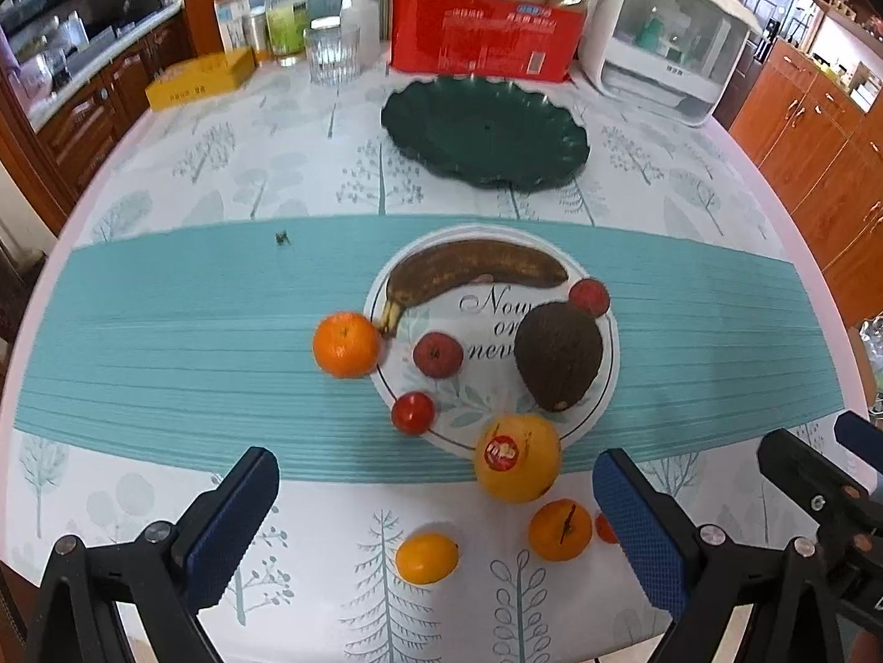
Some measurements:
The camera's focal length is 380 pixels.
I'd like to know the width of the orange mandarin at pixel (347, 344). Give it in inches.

1.8 inches, roughly.

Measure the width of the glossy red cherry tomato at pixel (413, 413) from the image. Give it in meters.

The glossy red cherry tomato at pixel (413, 413): about 0.026 meters.

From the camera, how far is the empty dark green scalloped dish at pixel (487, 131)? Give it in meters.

About 0.396 meters.

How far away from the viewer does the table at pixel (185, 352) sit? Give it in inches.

10.3 inches or so.

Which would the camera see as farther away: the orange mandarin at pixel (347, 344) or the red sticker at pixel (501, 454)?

The orange mandarin is further.

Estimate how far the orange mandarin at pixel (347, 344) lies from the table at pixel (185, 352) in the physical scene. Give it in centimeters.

I get 14.7 centimeters.

